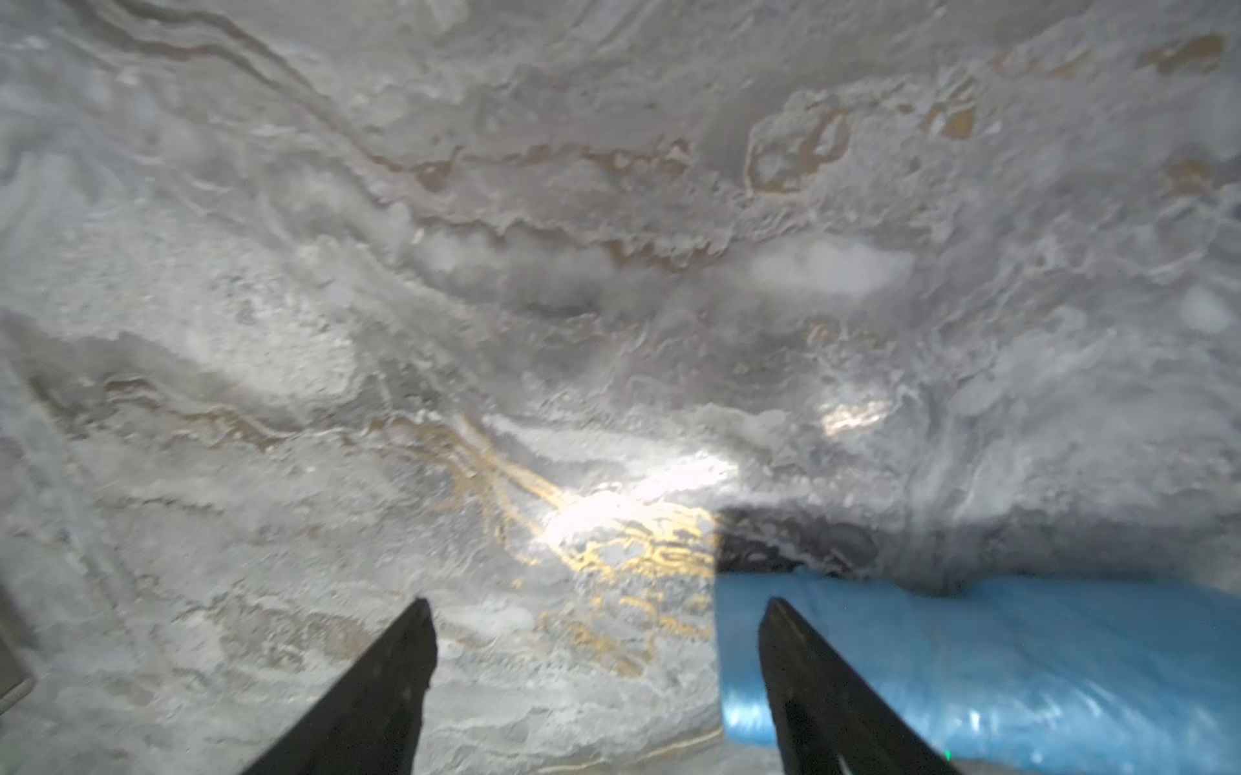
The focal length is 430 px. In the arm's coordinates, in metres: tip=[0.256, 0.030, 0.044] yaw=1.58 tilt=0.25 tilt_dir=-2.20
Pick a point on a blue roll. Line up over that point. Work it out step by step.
Blue roll: at (1008, 671)
Spot straight below the gripper: (629, 517)
Gap right in the picture ~ 0.085 m
Gap up in the picture ~ -0.004 m
Picture right, in the arm's axes = (cos(yaw), sin(yaw)) = (cos(1.58), sin(1.58)) = (-0.009, 1.000)
Picture up, in the arm's axes = (-sin(yaw), cos(yaw)) = (-1.000, -0.009)
Move = gap right * picture right + gap up * picture up = 0.085 * (-0.009, 1.000) + (-0.004) * (-1.000, -0.009) = (0.003, 0.085) m
Target = tip + move = (0.256, 0.030) + (0.003, 0.085) = (0.259, 0.115) m
Distance to move = sqrt(0.003**2 + 0.085**2) = 0.085 m
Lined up before moving (within 0.02 m)? 0.085 >= 0.02, so no
